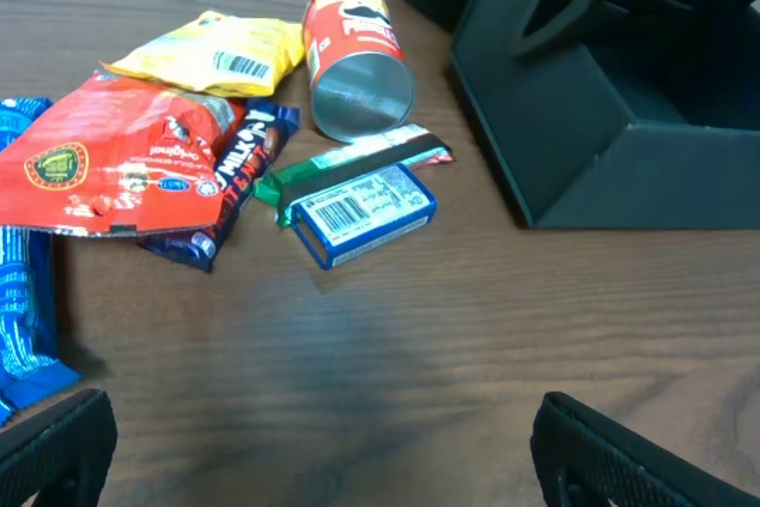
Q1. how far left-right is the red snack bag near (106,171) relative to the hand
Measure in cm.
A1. 10.1 cm left

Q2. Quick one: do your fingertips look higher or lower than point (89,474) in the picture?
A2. higher

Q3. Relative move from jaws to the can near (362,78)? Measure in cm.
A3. 2.6 cm right / 4.5 cm up / 23.1 cm forward

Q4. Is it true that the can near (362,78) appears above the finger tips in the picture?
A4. yes

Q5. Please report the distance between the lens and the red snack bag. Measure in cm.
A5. 21.5 cm

